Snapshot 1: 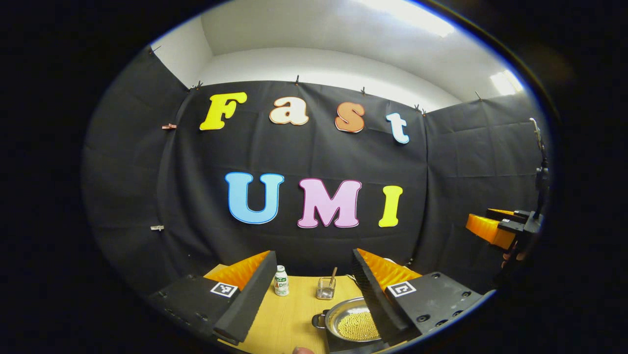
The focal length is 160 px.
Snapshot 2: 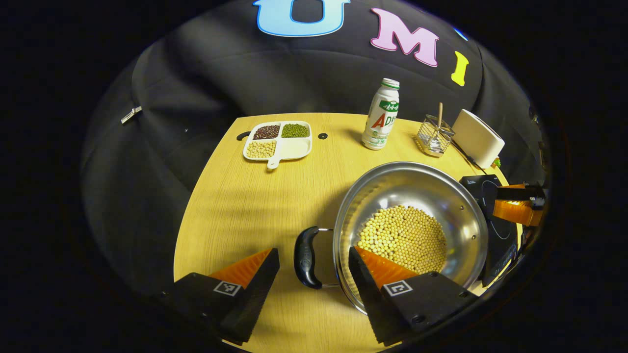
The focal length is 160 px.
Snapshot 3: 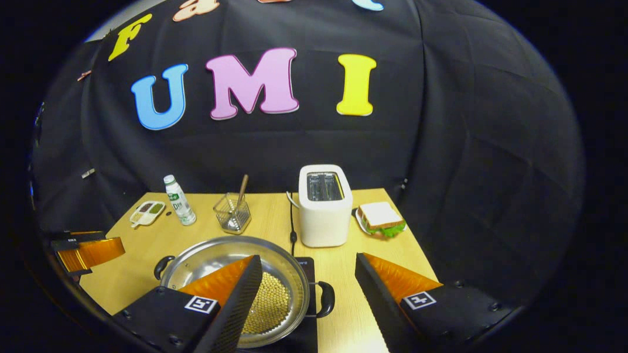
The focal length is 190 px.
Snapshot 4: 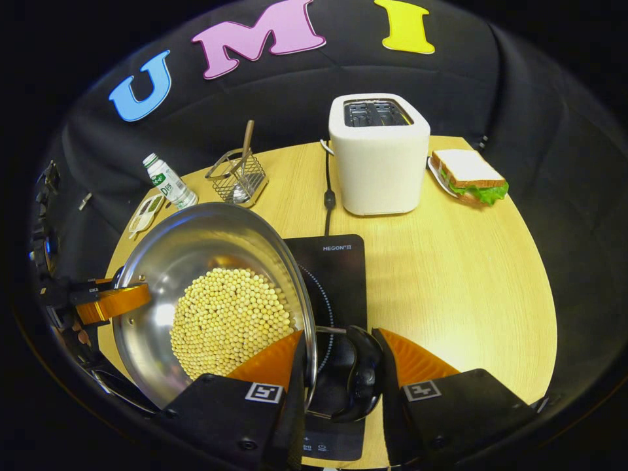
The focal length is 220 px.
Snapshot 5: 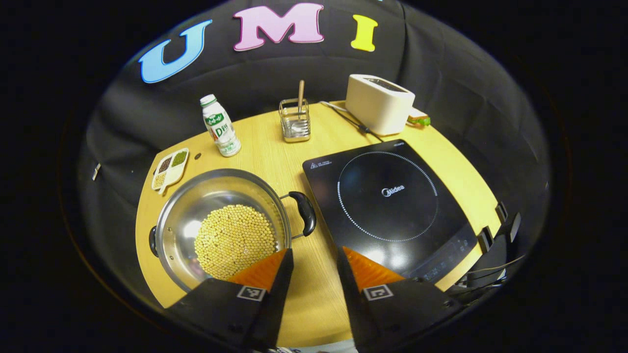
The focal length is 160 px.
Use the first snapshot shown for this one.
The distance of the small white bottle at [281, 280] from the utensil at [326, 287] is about 19.9 centimeters.
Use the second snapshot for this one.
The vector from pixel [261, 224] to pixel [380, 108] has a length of 33.2 centimeters.
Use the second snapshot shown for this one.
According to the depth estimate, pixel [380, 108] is 27.2 centimeters from the camera.
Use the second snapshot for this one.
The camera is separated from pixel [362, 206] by 22.3 centimeters.
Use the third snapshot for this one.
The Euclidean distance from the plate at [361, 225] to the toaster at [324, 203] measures 20.7 centimeters.
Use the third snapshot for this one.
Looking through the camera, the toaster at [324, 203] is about 42.4 centimeters away.
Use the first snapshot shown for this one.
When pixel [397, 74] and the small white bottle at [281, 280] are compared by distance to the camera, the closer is the small white bottle at [281, 280].
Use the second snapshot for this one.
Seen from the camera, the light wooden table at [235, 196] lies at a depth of 24.8 centimeters.
